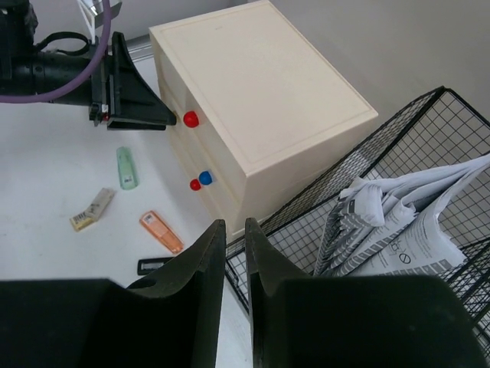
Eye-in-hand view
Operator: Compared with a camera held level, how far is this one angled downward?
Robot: roughly 61°
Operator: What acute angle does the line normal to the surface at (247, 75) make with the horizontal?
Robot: roughly 89°
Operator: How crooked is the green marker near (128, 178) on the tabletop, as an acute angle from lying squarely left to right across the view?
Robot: roughly 70°
